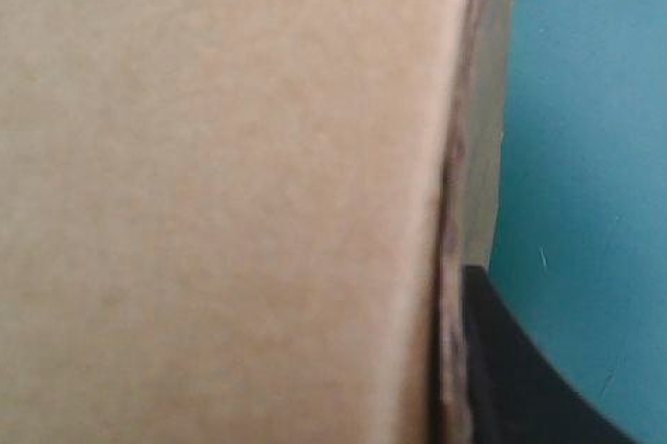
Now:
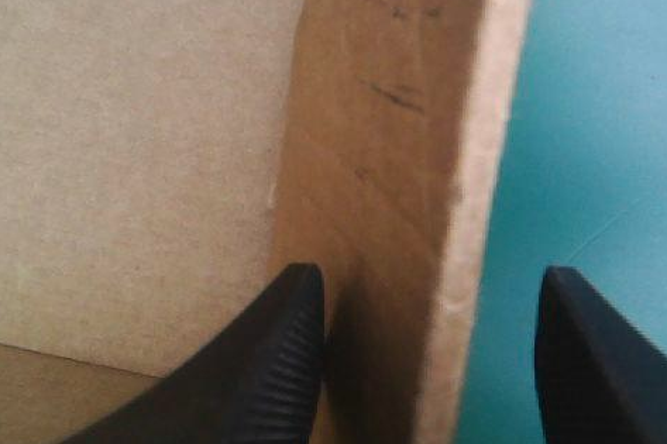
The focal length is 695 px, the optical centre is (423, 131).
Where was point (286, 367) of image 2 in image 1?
on the gripper
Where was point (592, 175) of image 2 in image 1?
[531, 137]
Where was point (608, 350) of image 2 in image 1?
on the gripper
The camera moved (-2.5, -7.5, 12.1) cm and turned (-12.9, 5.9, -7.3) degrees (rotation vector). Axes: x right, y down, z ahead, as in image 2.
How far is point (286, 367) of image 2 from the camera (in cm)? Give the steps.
Match in image 1: it moves with the camera, so can't triangulate
Depth ≈ 9.5 cm
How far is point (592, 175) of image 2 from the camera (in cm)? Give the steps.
Match in image 1: (531, 137)
Lens distortion: small
With the camera's turn undone = (531, 137) rotated by (12.9, -5.9, 7.3) degrees = (468, -11)
Disparity in y = -11 − 175 = -186 px
Pixels from centre = -11 − 131 = -142 px
Depth = (focal length × move down − pixels from centre × move ahead) ÷ disparity = (695 × (-7.5) − (-142) × 12.1) ÷ (-186) = (-5212.5 − (-1718.2)) ÷ (-186) = -3494.3 ÷ (-186) = 18.8 cm
